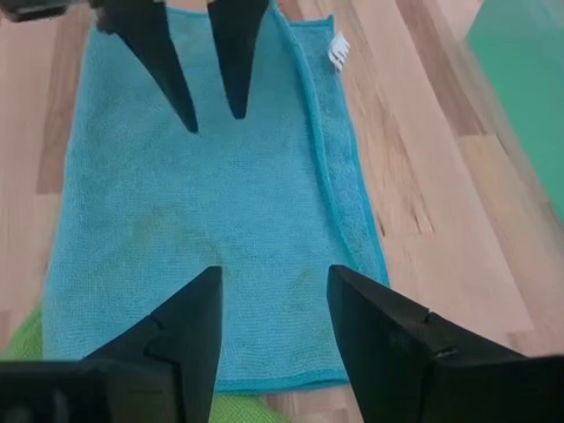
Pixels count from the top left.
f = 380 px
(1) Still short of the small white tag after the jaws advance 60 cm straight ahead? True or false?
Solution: False
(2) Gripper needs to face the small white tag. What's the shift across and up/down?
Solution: 7.3 cm to the right and 7.2 cm up, roughly.
